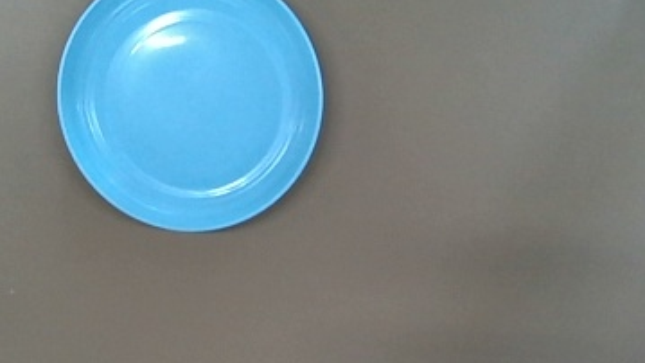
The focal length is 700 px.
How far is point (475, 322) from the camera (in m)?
0.57
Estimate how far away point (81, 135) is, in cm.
53.3
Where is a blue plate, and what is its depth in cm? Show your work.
Location: (191, 96)
Edge pixels: (94, 0), (287, 194)
Size in pixels = sqrt((287 - 94)^2 + (194 - 0)^2) = 274 px
Physical size: about 20.2 cm
Depth = focal length * physical size / size in pixels = 700 * 20.2 / 274 = 51.6 cm
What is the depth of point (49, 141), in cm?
55.0
